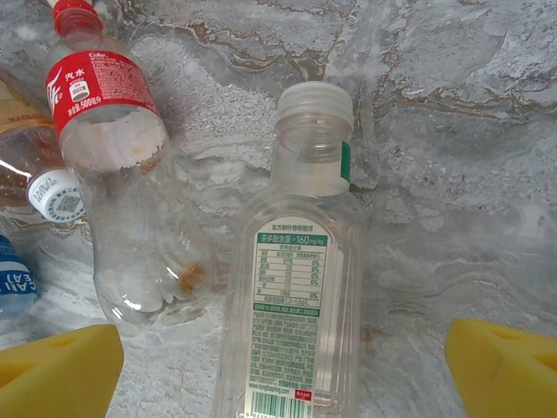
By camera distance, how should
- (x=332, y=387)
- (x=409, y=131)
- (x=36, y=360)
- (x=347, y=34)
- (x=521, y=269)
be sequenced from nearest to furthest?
(x=36, y=360) < (x=332, y=387) < (x=521, y=269) < (x=409, y=131) < (x=347, y=34)

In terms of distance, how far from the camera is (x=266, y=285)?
13.4 cm

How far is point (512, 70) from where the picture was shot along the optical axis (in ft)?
0.607

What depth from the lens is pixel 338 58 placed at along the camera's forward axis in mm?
218

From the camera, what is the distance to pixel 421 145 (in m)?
0.189

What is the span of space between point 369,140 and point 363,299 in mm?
90

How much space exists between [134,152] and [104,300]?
8.6 centimetres

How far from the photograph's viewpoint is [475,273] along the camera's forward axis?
166mm

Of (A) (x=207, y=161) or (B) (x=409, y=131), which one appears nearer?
(B) (x=409, y=131)

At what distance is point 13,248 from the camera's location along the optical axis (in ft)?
0.775

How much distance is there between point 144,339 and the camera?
0.207 meters

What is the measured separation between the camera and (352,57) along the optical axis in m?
0.215

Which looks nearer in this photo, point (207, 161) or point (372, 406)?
point (372, 406)

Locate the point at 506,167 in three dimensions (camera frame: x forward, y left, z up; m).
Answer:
(0.174, -0.117, 0.022)

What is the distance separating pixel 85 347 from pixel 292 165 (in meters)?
0.109

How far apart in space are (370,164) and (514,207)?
0.246 ft

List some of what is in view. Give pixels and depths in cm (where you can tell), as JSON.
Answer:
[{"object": "white-capped clear bottle", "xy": [300, 287]}, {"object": "desk", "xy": [452, 174], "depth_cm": 18.1}]

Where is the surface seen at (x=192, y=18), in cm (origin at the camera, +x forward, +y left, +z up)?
(26.4, 6.8, 14.9)
